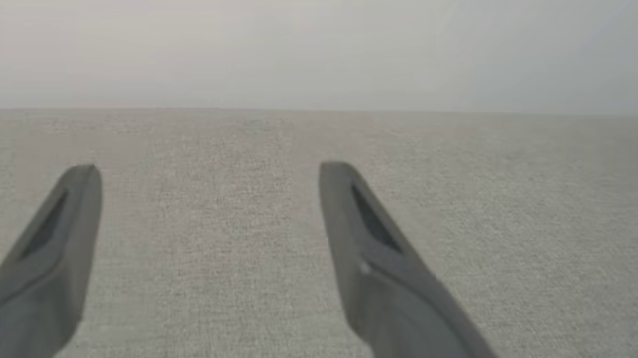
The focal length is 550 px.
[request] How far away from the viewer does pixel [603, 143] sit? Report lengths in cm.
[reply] 45.5 centimetres.
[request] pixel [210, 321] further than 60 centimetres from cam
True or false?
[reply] False.
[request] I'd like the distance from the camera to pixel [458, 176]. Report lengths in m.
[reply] 0.386 metres.
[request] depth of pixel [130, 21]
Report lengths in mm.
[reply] 557 millimetres.
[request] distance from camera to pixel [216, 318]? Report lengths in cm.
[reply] 26.4 centimetres.
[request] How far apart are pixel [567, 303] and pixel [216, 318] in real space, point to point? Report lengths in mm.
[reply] 173 millimetres.
